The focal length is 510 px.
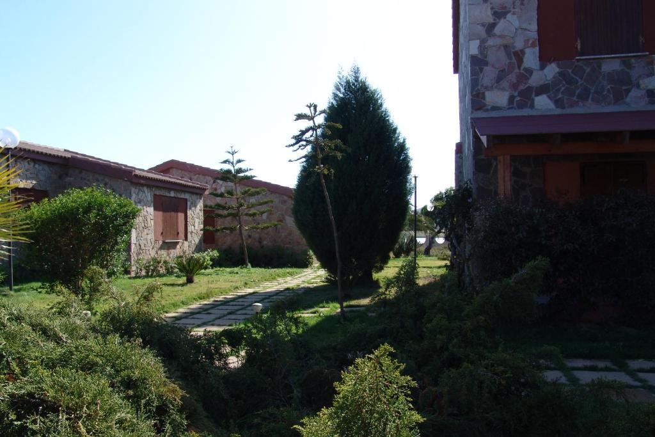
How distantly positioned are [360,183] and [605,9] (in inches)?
182

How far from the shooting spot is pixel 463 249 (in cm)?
709

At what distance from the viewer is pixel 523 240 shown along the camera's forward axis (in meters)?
5.87

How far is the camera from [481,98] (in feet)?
25.2

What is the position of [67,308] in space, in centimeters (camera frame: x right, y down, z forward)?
(-169, 58, 331)

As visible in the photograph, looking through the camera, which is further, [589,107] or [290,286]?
[290,286]

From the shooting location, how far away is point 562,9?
294 inches

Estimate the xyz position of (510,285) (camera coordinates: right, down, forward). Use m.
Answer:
(1.14, 0.41, 3.17)

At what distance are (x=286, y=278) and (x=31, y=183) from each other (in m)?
6.19

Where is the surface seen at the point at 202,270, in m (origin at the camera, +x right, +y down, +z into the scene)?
(-3.50, 1.45, 14.27)

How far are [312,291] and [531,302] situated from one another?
681cm

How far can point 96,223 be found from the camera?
8.01 m

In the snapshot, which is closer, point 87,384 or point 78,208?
point 87,384

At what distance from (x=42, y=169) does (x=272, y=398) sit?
1094cm

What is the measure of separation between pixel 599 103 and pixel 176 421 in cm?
737

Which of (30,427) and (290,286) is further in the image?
(290,286)

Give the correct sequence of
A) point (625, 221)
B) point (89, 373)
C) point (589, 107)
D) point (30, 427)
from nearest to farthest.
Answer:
point (30, 427) → point (89, 373) → point (625, 221) → point (589, 107)

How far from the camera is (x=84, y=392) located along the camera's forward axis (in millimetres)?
1990

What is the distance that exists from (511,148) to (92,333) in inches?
211

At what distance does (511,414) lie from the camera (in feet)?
7.98

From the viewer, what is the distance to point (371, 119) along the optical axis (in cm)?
970

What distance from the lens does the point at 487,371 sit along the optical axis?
252 centimetres

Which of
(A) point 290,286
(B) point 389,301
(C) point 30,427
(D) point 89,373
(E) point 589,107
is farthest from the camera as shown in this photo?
(A) point 290,286
